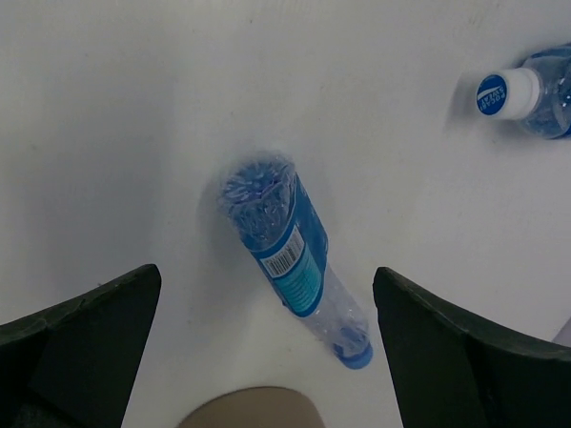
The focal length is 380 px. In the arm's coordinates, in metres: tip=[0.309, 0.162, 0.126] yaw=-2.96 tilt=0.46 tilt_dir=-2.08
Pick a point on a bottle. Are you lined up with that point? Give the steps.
Bottle: pixel (263, 199)
Where the gripper would land: (230, 197)
Error right in the image ≈ 0.016 m
Error up in the image ≈ 0.003 m
Image right, in the arm's axes = (cos(yaw), sin(yaw)) = (cos(-2.96), sin(-2.96)) = (-0.984, -0.181)
Image up, in the arm's axes = (-sin(yaw), cos(yaw)) = (0.181, -0.984)
Move = error right × image right + error up × image up = 0.016 × (-0.984, -0.181) + 0.003 × (0.181, -0.984) = (-0.015, -0.006) m
Goal = tip + move = (0.309, 0.162) + (-0.015, -0.006) = (0.294, 0.156) m
Distance to move = √((-0.015)² + (-0.006)²) = 0.016 m
Lined up (within 0.02 m)? 0.016 < 0.02, so yes
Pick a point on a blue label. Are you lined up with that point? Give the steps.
Blue label: pixel (492, 92)
Where the gripper would land: (230, 197)
Error right in the image ≈ 0.170 m
Error up in the image ≈ 0.047 m
Image right, in the arm's axes = (cos(yaw), sin(yaw)) = (cos(-2.96), sin(-2.96)) = (-0.984, -0.181)
Image up, in the arm's axes = (-sin(yaw), cos(yaw)) = (0.181, -0.984)
Move = error right × image right + error up × image up = 0.170 × (-0.984, -0.181) + 0.047 × (0.181, -0.984) = (-0.159, -0.077) m
Goal = tip + move = (0.309, 0.162) + (-0.159, -0.077) = (0.150, 0.085) m
Distance to move = √((-0.159)² + (-0.077)²) = 0.177 m
Lined up (within 0.02 m)? 0.177 ≥ 0.02, so no
